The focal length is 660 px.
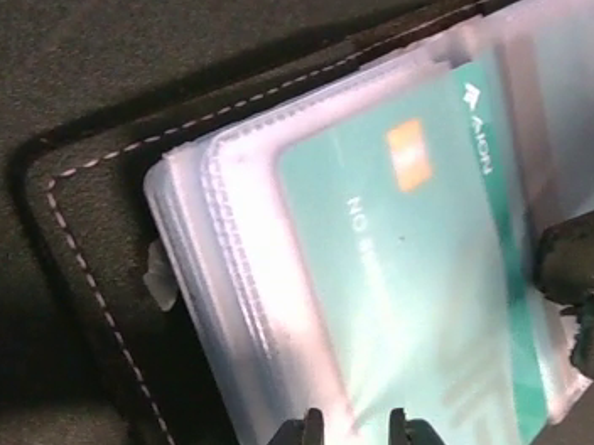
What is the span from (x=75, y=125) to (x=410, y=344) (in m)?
0.065

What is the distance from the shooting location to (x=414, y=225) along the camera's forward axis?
0.114m

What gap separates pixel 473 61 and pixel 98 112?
69 millimetres

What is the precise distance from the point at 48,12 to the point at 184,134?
24mm

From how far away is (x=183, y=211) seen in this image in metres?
0.088

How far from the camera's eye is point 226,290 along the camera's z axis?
9.2cm

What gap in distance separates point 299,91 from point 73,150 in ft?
0.128

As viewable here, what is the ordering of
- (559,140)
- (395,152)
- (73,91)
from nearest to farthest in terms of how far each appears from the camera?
(73,91)
(395,152)
(559,140)

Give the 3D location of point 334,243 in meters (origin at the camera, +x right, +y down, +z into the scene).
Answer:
(0.006, 0.003, 0.102)

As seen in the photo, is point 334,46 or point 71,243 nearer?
point 71,243

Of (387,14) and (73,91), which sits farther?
(387,14)

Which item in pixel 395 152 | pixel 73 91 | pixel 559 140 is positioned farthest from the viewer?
pixel 559 140

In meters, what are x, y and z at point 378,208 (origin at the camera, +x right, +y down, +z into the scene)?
(0.013, -0.002, 0.108)

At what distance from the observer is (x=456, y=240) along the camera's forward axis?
12.2 cm

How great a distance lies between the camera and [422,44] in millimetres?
118

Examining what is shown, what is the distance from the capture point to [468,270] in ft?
0.409

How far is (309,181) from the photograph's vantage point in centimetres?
9.8

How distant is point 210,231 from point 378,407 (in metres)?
0.045

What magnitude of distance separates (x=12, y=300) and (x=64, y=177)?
17mm

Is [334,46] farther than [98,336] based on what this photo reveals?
Yes

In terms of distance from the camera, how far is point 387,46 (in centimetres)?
12.4

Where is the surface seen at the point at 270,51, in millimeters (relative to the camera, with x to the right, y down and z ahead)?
(-4, -28, 109)

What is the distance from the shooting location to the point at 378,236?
0.355ft
